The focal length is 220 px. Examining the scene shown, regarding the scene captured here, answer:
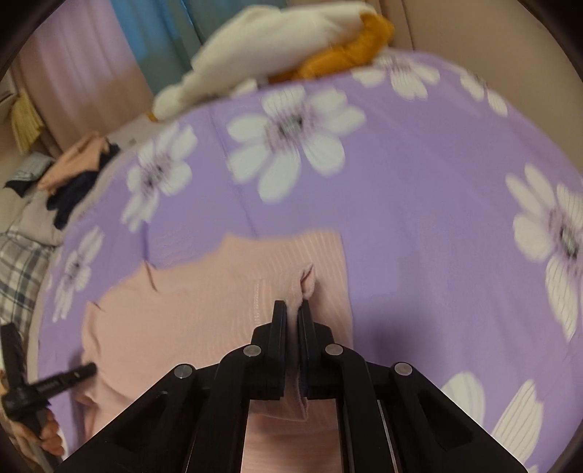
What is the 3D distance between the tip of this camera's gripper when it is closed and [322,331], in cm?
4.0

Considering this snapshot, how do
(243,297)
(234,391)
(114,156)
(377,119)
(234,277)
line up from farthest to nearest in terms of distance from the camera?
(114,156)
(377,119)
(234,277)
(243,297)
(234,391)

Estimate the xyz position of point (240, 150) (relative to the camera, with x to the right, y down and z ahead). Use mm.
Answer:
(-82, -164, 336)

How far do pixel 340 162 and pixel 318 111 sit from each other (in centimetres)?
13.3

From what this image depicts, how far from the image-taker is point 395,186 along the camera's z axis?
8.53 inches

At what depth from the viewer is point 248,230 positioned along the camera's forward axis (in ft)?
0.831

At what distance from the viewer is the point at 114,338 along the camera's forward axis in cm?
19.6

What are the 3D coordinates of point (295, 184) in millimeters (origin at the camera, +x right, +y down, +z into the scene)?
(5, -81, 266)

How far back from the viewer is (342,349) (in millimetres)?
77

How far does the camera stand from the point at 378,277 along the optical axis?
174 mm

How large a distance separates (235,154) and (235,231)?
156 millimetres

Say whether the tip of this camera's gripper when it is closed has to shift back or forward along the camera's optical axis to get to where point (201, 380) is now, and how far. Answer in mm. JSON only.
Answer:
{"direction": "back", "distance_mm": 65}

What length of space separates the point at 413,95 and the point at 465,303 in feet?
1.306

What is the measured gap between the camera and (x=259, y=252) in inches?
8.55

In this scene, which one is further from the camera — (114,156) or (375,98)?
(114,156)

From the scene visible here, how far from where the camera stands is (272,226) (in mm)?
245

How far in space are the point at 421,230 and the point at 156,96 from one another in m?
1.384

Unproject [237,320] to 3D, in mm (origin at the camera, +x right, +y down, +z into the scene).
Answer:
(-42, 56, 171)

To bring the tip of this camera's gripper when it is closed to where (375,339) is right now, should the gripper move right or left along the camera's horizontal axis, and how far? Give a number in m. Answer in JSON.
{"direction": "right", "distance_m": 0.061}

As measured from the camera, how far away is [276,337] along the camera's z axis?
0.087 metres

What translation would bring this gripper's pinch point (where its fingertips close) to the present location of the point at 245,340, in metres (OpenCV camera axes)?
(-0.034, 0.029, 0.023)

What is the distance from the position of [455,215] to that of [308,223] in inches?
6.10

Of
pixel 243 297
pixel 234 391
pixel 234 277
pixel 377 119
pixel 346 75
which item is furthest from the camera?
pixel 346 75

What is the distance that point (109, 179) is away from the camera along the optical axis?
0.442 metres

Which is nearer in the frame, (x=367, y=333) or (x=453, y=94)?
(x=367, y=333)

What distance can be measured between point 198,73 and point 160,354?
0.613 meters

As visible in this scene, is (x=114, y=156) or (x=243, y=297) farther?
(x=114, y=156)
